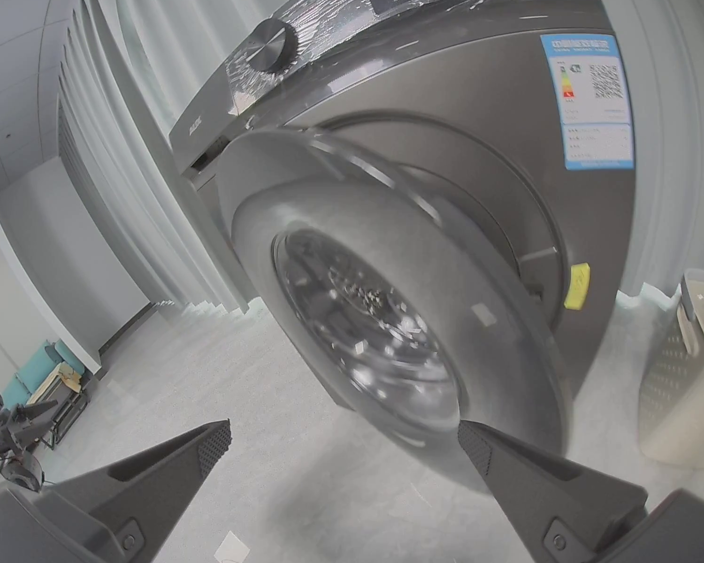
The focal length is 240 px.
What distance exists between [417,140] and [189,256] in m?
1.66

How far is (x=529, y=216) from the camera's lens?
0.649 feet

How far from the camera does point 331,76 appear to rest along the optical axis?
18.9 centimetres

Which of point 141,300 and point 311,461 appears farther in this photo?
point 141,300

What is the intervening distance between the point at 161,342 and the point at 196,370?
98.2 cm

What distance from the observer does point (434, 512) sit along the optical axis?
38.8 cm

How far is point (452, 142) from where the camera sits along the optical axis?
0.19 meters

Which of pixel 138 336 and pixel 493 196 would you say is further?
pixel 138 336

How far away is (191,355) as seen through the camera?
1.38 m

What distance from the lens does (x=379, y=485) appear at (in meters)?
0.48

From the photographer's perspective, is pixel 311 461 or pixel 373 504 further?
pixel 311 461

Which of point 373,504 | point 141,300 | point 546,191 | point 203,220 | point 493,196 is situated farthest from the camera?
point 141,300

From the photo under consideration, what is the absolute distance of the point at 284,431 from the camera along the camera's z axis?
2.328 ft

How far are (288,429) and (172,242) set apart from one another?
1424mm

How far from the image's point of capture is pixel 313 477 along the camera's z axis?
1.785ft

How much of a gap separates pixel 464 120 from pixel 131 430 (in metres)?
1.82

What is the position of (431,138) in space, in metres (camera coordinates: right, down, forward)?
(0.072, -0.130, 0.200)

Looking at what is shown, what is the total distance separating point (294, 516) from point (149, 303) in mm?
3699

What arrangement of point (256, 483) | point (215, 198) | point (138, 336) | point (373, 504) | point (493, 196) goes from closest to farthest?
point (493, 196)
point (215, 198)
point (373, 504)
point (256, 483)
point (138, 336)

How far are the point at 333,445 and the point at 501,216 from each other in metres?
0.70

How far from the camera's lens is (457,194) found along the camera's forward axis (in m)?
0.22

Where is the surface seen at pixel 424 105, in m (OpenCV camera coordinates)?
(0.063, -0.151, 0.181)

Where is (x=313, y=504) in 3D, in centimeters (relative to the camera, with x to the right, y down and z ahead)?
(-9.3, 57.7, 47.7)
